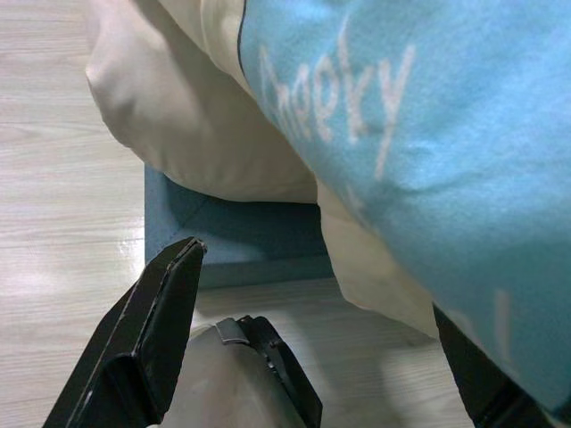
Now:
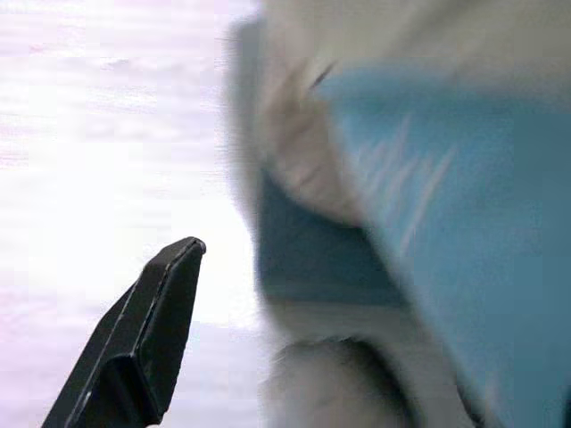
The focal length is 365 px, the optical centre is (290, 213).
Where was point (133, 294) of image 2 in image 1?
on the gripper
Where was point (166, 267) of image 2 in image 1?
on the gripper
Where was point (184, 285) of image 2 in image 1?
on the gripper
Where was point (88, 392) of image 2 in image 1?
on the gripper
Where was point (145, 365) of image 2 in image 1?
on the gripper
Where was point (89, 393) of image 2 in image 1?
on the gripper
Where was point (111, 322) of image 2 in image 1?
on the gripper
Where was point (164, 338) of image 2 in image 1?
on the gripper
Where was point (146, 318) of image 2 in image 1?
on the gripper
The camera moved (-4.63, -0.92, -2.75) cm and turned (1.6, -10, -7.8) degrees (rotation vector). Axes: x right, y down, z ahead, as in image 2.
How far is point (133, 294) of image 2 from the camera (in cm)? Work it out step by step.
Match in image 1: it moves with the camera, so can't triangulate
Estimated depth ≈ 8.3 cm
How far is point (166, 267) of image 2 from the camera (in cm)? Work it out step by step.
Match in image 1: it moves with the camera, so can't triangulate
Estimated depth ≈ 8.8 cm
